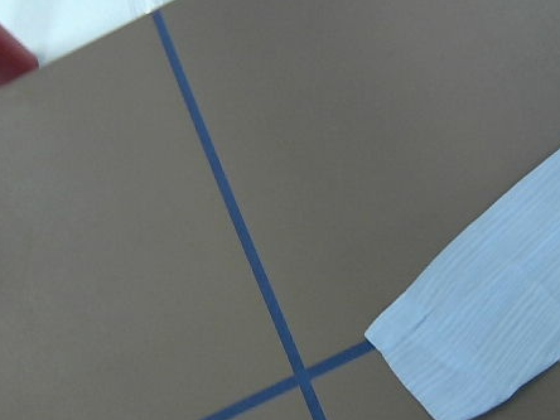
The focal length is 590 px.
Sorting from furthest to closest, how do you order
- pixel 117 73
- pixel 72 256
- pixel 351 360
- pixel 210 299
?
pixel 117 73
pixel 72 256
pixel 210 299
pixel 351 360

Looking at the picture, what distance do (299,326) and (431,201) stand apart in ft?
0.51

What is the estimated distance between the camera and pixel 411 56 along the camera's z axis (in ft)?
1.80

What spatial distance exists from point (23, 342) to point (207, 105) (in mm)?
279

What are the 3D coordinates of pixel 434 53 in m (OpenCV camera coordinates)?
(0.144, -0.146, 0.544)

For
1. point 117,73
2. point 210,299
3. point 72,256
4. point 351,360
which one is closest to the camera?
point 351,360

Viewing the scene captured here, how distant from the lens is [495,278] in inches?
18.47

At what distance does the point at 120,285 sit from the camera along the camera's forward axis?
544mm

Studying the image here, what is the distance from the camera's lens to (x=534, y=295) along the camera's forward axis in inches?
18.03

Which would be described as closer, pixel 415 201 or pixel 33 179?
pixel 415 201

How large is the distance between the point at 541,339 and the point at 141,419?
33.5 centimetres

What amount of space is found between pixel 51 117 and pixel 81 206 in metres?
0.11

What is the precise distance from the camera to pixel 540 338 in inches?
17.60

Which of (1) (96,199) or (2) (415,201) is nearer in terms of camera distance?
(2) (415,201)

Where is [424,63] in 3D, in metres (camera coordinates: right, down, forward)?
(0.135, -0.136, 0.543)

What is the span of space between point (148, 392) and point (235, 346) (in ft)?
0.28

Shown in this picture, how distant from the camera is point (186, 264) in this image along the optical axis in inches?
21.10

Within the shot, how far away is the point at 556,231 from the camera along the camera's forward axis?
0.47 metres

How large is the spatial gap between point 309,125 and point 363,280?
156 mm

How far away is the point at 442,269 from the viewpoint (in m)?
0.48

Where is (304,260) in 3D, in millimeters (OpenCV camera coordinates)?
(22, 44, 511)

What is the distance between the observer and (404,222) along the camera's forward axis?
1.646 ft

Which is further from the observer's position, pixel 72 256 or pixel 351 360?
pixel 72 256
